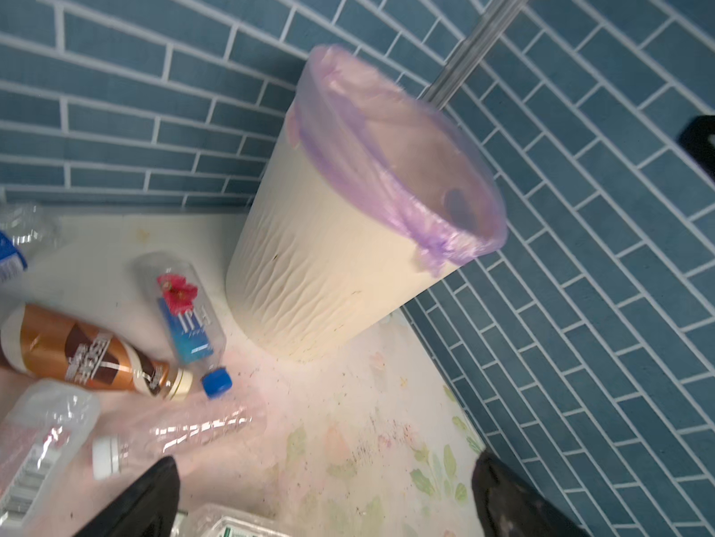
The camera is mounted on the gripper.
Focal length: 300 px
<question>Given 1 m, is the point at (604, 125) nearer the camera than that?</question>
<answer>Yes.</answer>
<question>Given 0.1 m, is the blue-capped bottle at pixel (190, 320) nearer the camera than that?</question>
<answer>No.</answer>
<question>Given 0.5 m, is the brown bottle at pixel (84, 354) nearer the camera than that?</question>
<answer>Yes.</answer>
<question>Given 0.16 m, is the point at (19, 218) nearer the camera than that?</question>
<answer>No.</answer>
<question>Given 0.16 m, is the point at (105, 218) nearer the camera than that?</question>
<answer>No.</answer>
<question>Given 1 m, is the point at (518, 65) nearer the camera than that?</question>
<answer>Yes.</answer>
